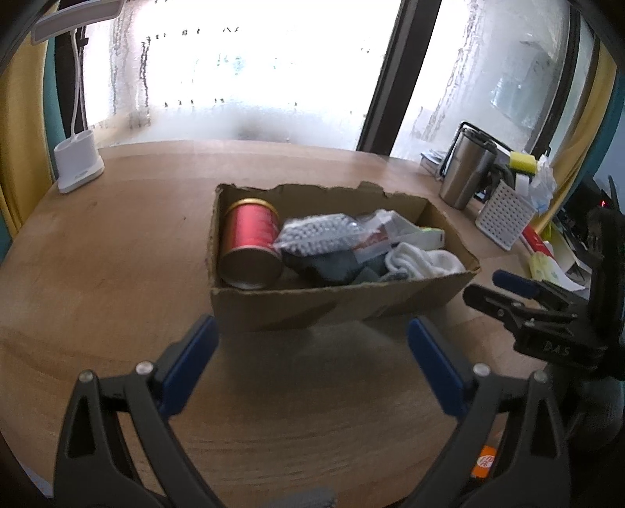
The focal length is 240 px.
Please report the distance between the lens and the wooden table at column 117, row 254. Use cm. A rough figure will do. I'd say 20 cm.
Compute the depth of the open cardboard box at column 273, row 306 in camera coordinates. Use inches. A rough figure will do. Close to 6 in.
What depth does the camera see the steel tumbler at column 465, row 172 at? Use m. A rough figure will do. Close to 0.39 m.
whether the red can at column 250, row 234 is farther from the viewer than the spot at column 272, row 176 No.
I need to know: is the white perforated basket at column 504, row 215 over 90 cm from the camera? No.
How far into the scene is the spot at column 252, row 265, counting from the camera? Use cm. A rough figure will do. Roughly 19 cm.
